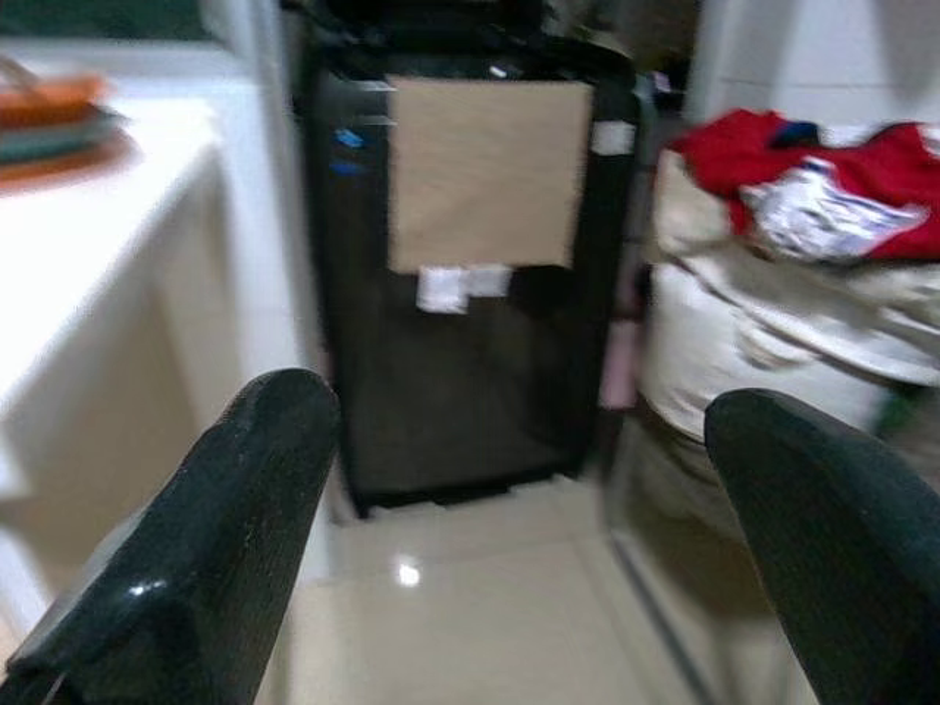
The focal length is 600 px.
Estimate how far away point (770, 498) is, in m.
0.085
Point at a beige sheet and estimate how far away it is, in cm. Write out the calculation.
Pixel: (507, 140)
Edges: (391, 174), (581, 179)
Apparent span = sqrt((581 - 391)^2 + (179 - 174)^2) = 190 px
Actual span ≈ 33.2 cm
Distance = focal length * actual span / apparent span = 600 * 33.2 / 190 = 104.8 cm
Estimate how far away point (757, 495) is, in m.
0.088
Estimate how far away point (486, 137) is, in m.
0.975
